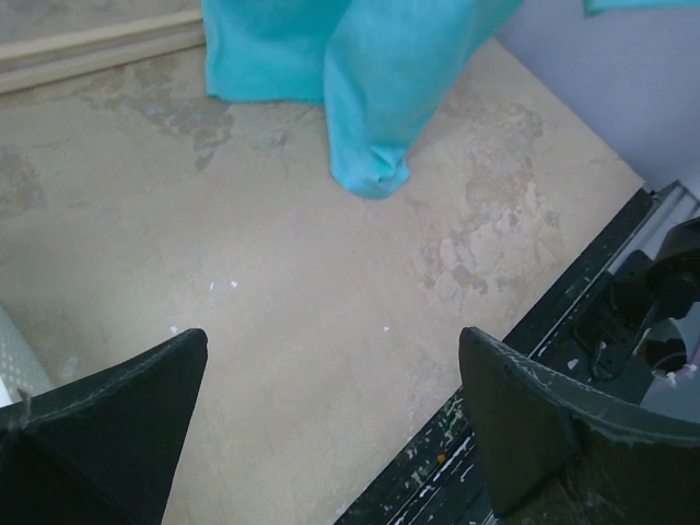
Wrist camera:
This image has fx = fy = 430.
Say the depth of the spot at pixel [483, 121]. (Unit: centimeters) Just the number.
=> 64.0
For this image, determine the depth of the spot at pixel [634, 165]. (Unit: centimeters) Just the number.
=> 72.7
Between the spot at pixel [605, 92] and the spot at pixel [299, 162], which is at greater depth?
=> spot at pixel [605, 92]
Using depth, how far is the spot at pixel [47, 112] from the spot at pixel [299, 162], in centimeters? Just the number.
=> 27.5
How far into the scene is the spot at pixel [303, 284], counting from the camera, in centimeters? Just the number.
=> 45.3
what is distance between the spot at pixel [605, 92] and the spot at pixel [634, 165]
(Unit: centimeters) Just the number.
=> 13.6
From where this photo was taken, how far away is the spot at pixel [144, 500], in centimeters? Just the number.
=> 10.2
